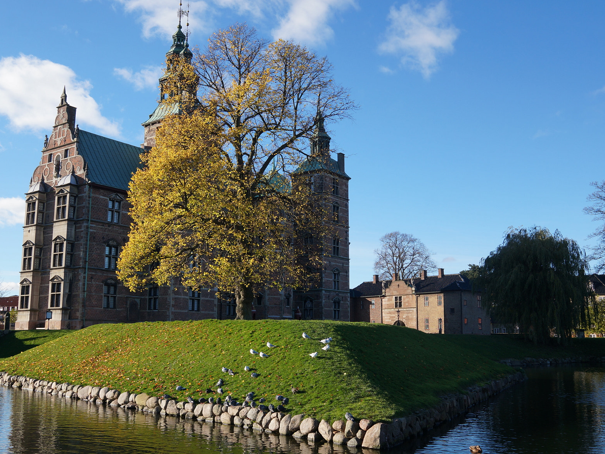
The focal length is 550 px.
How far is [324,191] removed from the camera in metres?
31.9

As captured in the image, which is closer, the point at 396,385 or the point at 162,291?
the point at 396,385

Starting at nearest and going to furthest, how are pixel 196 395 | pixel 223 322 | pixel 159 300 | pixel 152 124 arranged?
pixel 196 395
pixel 223 322
pixel 159 300
pixel 152 124

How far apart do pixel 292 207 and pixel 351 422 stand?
15.4 m

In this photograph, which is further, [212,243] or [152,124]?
[152,124]

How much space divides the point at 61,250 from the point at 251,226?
2392cm

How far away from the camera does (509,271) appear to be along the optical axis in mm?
50441

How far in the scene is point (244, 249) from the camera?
27.7 m

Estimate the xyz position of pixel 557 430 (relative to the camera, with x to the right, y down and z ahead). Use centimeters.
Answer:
(856, 683, 1854)

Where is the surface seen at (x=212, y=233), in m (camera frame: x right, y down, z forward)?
(-4.76, 0.32, 28.72)

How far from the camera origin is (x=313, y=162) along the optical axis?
3108cm

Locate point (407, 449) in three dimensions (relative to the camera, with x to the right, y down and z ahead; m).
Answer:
(2.89, 6.14, 15.11)

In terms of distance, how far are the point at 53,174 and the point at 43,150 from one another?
116 inches

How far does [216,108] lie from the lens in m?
28.6

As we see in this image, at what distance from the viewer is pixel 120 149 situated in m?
50.8

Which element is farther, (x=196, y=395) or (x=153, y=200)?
(x=153, y=200)

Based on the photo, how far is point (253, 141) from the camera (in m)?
29.0

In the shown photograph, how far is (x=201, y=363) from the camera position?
73.5 feet

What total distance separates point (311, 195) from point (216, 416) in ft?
47.3

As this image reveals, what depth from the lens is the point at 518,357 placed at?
46.8 metres

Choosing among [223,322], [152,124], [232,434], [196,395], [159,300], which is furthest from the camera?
[152,124]

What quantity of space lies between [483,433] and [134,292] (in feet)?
116

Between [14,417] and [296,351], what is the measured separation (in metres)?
10.3
